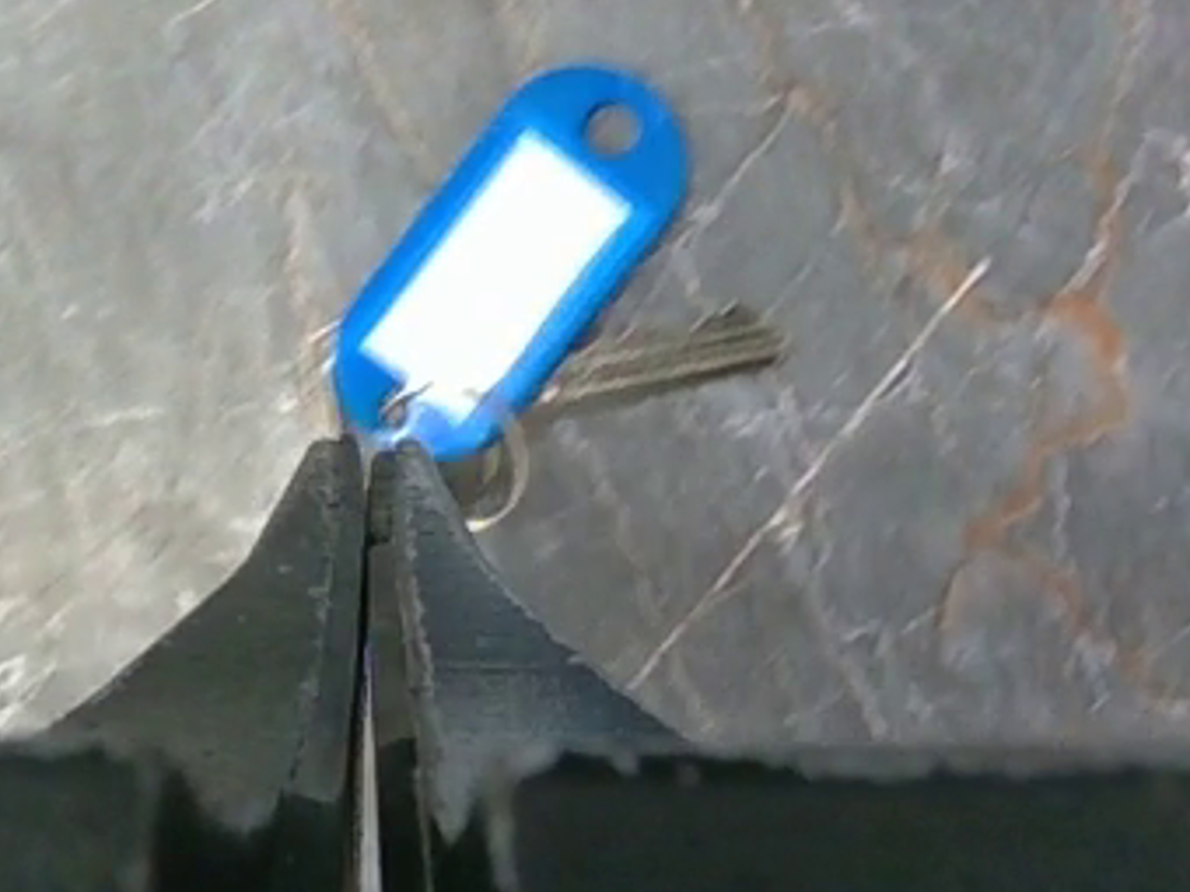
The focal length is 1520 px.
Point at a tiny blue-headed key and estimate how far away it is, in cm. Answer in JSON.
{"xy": [551, 208], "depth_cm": 16.6}
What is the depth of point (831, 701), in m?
0.17
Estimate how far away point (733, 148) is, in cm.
16.6
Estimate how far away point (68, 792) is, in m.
0.03
